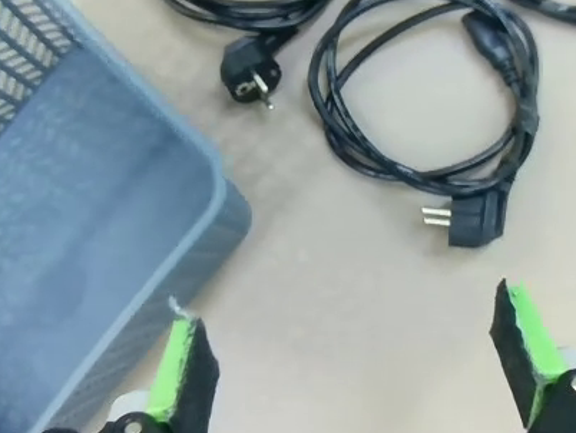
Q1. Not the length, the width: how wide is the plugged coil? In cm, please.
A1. approx. 15.6 cm

